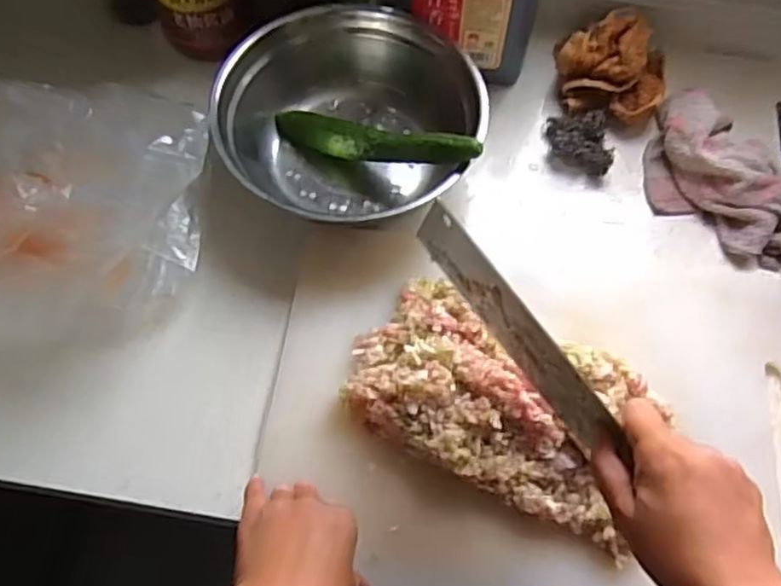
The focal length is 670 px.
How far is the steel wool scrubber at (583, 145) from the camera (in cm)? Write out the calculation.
Endpoints: (593, 110), (593, 180)
Real size ≈ 7.4 cm
Size in pixels = 180 - 110 = 70 px
Depth = focal length × real size / size in pixels = 670 × 7.4 / 70 = 70.8 cm
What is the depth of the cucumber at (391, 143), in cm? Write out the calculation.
Endpoints: (275, 126), (478, 157)
Real size ≈ 19.9 cm
Size in pixels = √((478 - 275)² + (157 - 126)²) = 205 px
Depth = focal length × real size / size in pixels = 670 × 19.9 / 205 = 65.0 cm
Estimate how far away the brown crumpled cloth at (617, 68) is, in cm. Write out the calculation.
Endpoints: (627, 8), (628, 128)
Real size ≈ 12.8 cm
Size in pixels = √((628 - 627)² + (128 - 8)²) = 120 px
Depth = focal length × real size / size in pixels = 670 × 12.8 / 120 = 71.5 cm
